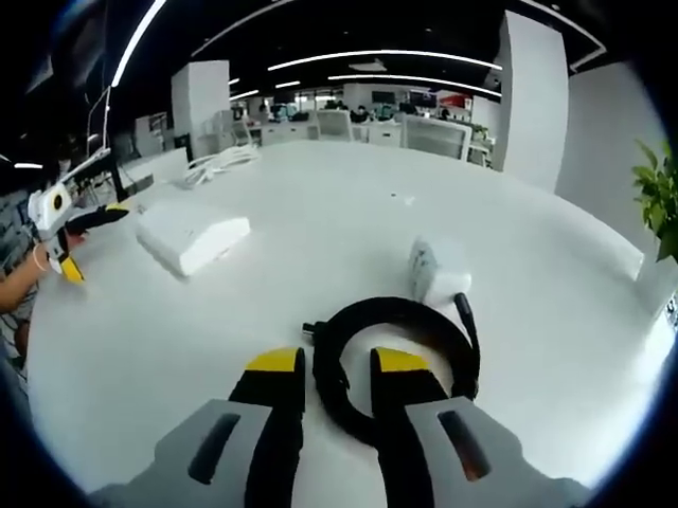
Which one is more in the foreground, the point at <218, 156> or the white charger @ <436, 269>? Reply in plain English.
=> The white charger @ <436, 269> is nearer the lens.
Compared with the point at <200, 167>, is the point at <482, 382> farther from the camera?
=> nope
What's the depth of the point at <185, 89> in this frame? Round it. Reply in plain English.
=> I'd say 259 centimetres.
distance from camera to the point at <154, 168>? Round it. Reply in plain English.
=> I'd say 139 centimetres.
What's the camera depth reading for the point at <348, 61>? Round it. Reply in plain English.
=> Depth: 372 centimetres.
